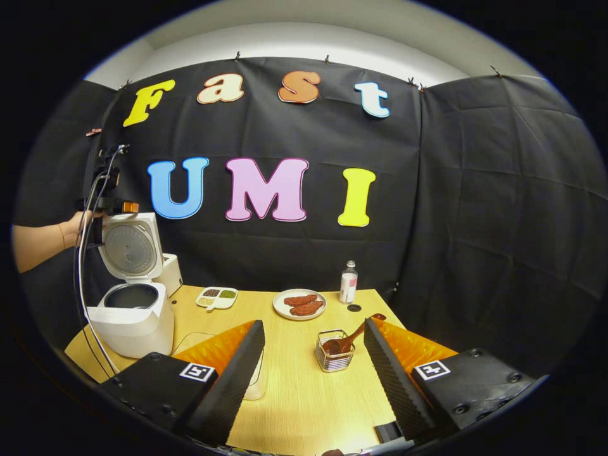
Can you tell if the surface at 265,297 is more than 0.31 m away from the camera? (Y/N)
Y
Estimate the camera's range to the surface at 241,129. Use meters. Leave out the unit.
0.777
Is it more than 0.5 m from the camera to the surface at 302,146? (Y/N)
Y
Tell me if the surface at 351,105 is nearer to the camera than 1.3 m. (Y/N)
Y
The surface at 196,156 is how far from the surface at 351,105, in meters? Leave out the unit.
0.793
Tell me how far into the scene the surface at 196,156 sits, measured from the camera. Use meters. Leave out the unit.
0.772
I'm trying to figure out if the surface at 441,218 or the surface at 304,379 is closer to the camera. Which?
surface at 304,379
